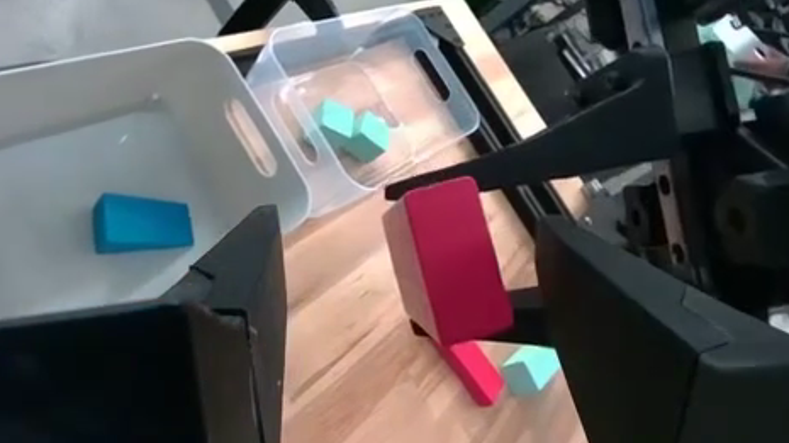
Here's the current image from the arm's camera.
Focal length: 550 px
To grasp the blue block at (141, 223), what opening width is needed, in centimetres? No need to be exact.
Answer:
3 centimetres.
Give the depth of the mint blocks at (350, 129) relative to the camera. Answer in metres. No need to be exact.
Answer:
0.48 metres.
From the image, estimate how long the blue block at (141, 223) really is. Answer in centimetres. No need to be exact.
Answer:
6 centimetres.
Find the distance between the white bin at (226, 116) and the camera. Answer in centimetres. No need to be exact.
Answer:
37 centimetres.
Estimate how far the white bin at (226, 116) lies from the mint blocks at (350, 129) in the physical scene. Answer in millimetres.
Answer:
129 millimetres.
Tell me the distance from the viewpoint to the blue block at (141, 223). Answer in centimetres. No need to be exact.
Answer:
34 centimetres.
